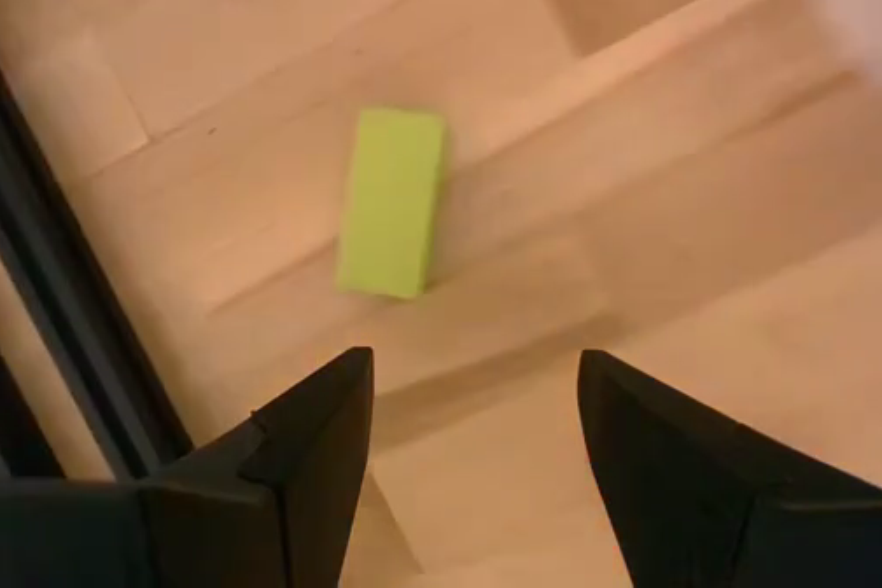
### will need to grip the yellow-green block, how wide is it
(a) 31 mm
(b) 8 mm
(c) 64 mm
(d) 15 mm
(a) 31 mm

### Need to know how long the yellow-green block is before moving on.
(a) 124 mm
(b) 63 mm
(b) 63 mm

